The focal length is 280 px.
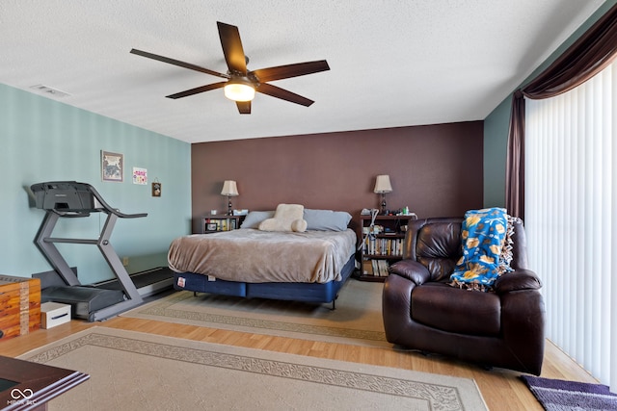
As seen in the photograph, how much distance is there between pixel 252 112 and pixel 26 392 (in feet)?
11.0

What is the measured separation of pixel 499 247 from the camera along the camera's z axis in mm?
2146

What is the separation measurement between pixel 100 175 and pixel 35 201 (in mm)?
849

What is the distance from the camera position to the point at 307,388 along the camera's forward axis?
1.67 metres

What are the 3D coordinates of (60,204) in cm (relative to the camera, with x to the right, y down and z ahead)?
(-250, -1, 279)

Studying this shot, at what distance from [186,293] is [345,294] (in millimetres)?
2048

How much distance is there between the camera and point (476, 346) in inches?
71.2

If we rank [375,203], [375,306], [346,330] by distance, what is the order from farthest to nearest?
[375,203]
[375,306]
[346,330]

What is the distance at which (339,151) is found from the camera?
4656mm

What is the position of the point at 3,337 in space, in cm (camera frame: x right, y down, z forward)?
(-246, 107, 223)

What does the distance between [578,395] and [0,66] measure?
492 cm

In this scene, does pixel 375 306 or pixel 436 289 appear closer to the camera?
pixel 436 289

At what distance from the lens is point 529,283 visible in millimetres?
1782

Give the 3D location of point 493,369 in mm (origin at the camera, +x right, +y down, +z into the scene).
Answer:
(1251, 1110, 1875)

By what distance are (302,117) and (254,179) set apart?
165cm

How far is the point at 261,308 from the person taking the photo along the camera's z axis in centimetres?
300

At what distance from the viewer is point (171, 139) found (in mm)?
4926

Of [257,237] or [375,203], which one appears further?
[375,203]

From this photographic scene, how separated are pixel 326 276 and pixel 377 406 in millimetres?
1207

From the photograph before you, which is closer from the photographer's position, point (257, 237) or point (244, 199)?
point (257, 237)

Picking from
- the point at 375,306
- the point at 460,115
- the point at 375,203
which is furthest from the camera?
the point at 375,203

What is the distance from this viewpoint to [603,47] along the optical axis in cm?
153

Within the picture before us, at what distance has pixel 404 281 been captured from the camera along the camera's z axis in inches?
83.1
